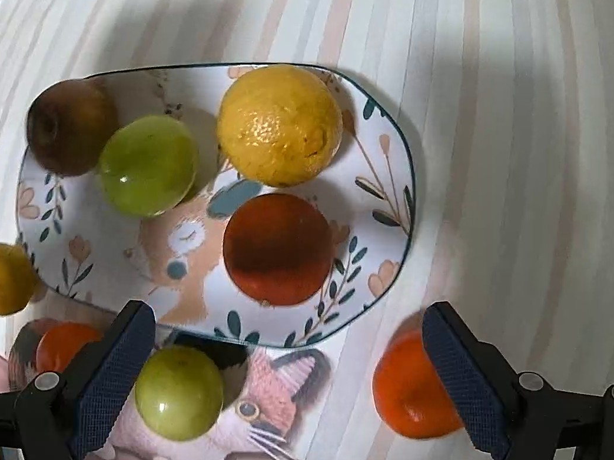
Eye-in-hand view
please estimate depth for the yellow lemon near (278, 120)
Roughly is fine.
Depth: 158 millimetres.

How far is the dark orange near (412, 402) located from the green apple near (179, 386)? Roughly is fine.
approx 120 millimetres

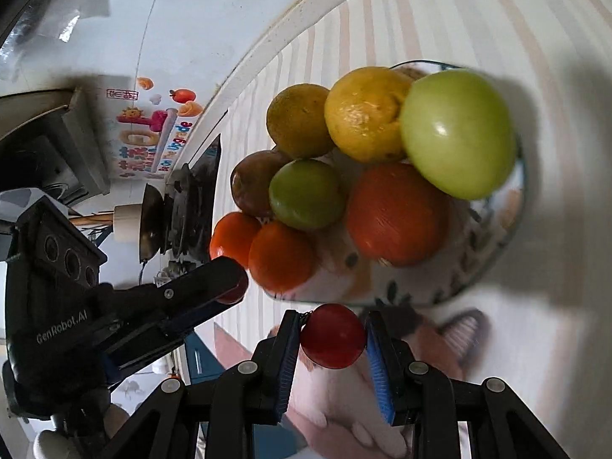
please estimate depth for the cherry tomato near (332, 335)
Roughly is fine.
Depth: 116 millimetres.

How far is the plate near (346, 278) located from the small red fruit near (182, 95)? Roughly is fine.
approx 542 millimetres

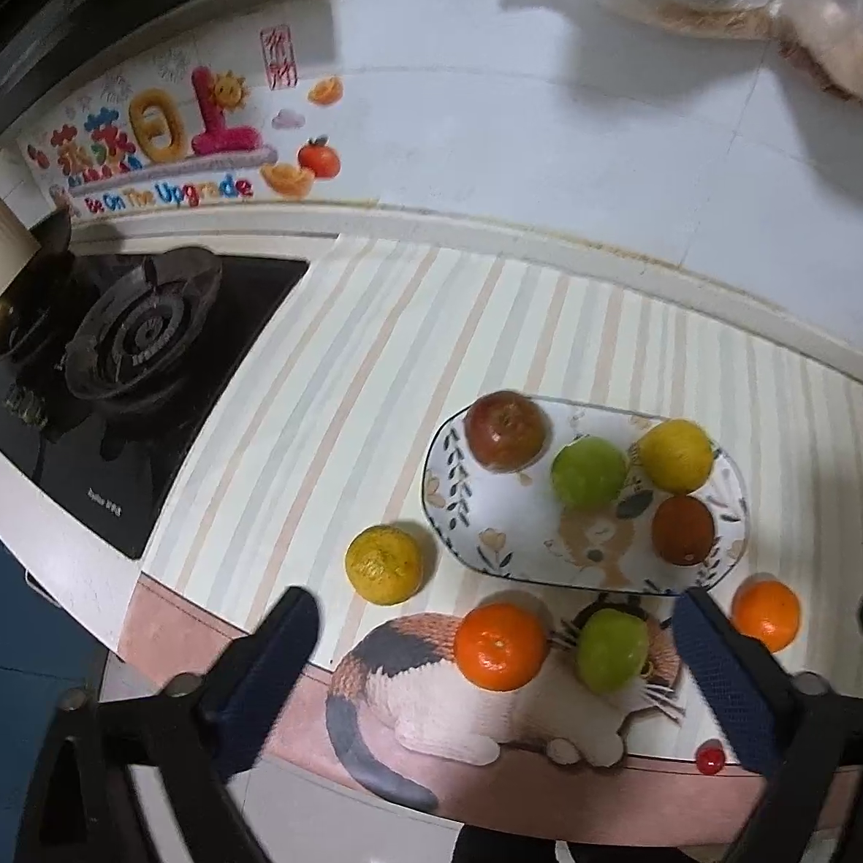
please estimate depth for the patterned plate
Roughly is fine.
Depth: 356 millimetres.

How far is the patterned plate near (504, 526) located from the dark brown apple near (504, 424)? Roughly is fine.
approx 84 millimetres

